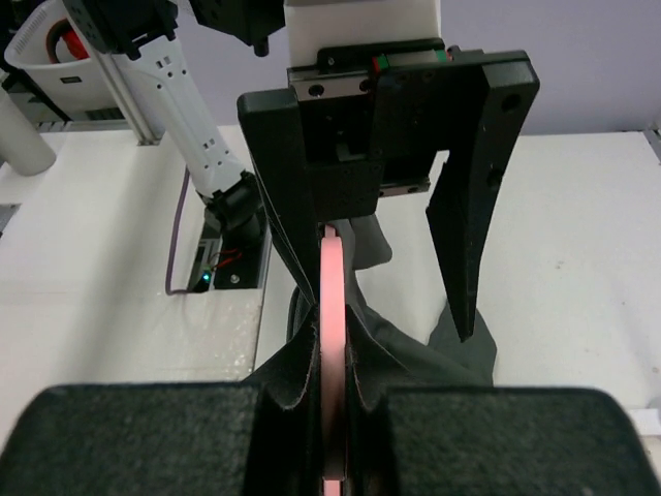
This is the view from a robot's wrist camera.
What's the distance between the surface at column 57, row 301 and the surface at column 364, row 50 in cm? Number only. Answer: 70
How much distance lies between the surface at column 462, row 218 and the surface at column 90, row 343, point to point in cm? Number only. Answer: 62
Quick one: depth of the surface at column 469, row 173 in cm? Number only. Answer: 17
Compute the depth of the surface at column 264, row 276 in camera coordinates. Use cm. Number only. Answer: 65
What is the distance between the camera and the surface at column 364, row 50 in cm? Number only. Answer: 15
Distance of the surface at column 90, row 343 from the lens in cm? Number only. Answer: 60
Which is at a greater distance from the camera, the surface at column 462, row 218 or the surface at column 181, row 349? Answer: surface at column 181, row 349
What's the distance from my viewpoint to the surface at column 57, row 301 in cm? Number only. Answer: 65
